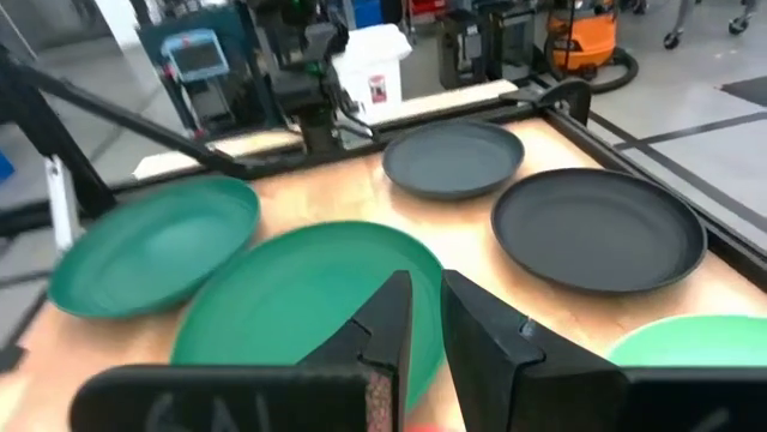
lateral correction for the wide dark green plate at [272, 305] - Left.
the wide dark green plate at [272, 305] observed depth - 40cm.
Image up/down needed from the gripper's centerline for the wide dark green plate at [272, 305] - Down.
